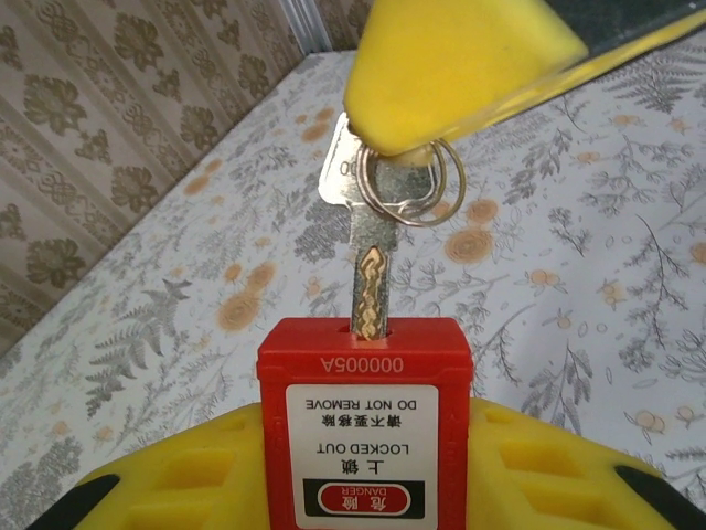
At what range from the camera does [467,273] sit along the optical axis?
0.347 meters

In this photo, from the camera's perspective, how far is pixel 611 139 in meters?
0.384

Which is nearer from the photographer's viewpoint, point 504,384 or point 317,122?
point 504,384

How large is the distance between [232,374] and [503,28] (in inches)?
13.85

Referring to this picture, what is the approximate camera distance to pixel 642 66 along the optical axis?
1.425ft

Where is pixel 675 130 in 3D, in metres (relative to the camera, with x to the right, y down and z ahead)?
(0.274, -0.116, 0.365)

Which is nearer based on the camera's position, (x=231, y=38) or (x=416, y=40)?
(x=416, y=40)

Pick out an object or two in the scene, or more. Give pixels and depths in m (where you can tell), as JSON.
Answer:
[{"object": "red lock", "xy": [364, 414], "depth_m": 0.076}, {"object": "key", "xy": [370, 254], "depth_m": 0.083}, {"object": "ring", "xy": [425, 188]}]

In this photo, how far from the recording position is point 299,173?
527mm

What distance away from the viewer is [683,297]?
0.276m

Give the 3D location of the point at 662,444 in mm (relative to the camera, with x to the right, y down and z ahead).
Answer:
(166, 97, 231)

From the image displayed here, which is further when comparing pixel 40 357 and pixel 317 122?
pixel 317 122

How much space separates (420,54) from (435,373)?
2.12 inches

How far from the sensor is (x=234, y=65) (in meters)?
0.699

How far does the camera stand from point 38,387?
17.34 inches

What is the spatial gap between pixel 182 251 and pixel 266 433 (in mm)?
472

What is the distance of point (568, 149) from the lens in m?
0.396
